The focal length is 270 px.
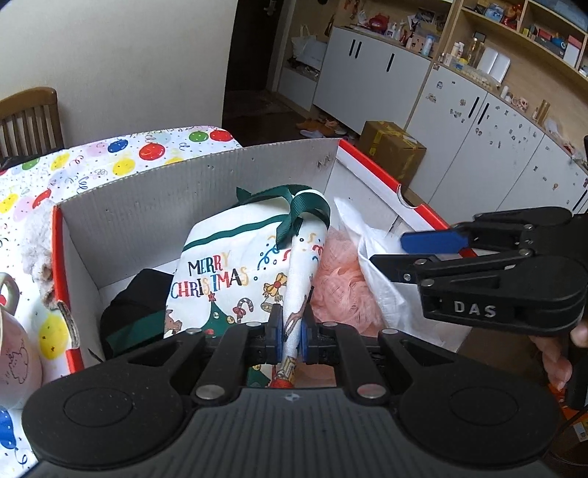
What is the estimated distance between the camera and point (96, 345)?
130 millimetres

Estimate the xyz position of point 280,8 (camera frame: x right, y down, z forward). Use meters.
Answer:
(-0.109, -2.400, 2.025)

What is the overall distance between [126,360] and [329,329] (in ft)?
0.245

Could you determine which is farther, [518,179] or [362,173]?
[518,179]

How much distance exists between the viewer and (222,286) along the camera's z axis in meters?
0.186

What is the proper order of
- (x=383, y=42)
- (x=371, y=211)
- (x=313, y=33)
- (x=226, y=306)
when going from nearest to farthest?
1. (x=226, y=306)
2. (x=371, y=211)
3. (x=383, y=42)
4. (x=313, y=33)

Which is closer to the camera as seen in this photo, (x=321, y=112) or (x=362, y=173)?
(x=362, y=173)

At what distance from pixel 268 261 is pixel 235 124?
85.04 inches

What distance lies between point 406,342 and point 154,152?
42.3 centimetres

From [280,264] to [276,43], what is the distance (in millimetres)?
2998

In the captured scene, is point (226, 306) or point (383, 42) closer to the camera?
point (226, 306)

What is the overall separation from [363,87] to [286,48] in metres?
1.137

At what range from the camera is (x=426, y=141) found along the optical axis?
60.14 inches

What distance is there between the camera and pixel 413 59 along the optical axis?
1362mm

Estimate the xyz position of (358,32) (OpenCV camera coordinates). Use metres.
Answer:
(0.519, -1.632, 1.607)

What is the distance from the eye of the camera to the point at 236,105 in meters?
2.307

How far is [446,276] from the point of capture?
118 millimetres

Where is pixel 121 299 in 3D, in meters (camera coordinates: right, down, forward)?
(-0.135, 0.043, 0.187)

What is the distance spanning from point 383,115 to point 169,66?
1.462 metres

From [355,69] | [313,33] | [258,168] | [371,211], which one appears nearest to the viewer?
[258,168]

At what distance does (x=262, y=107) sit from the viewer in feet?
7.855

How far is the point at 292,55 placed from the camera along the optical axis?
92.65 inches

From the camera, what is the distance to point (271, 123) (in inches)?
86.59
